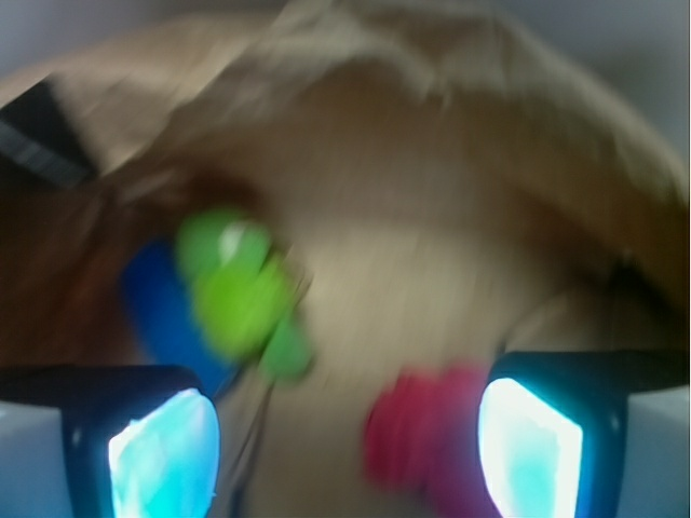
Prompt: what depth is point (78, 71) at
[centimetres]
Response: 7.1 centimetres.

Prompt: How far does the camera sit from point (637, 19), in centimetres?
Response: 18.3 centimetres.

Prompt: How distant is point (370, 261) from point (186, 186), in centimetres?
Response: 9.1 centimetres.

